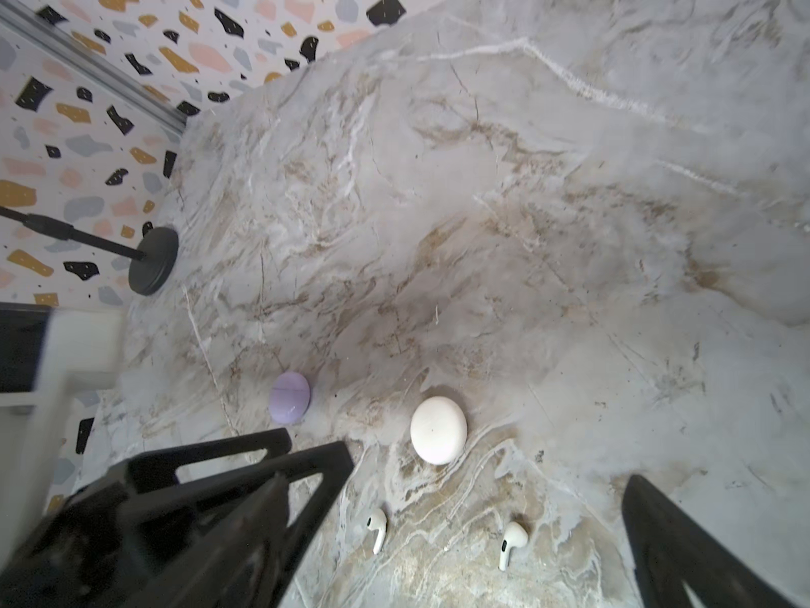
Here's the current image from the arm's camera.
Guess how far the lavender case at (290, 397) is from the lens.
(A) 24.5 inches (B) 4.5 inches (C) 8.0 inches (D) 14.0 inches
D
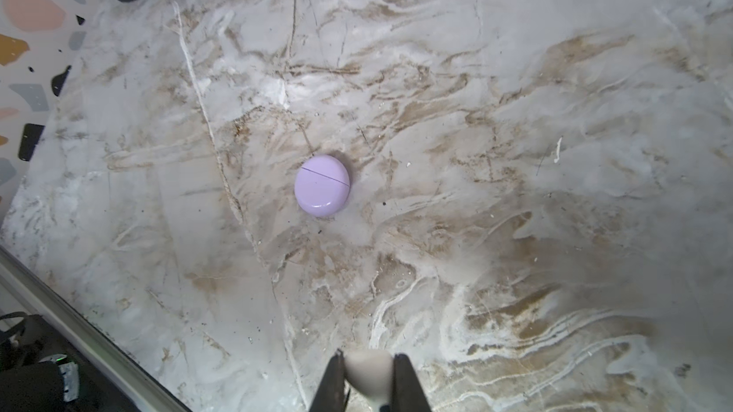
Guess how far the lavender case at (322, 185) is from the lens.
(A) 5.5 inches (B) 9.7 inches (C) 3.2 inches (D) 1.8 inches
B
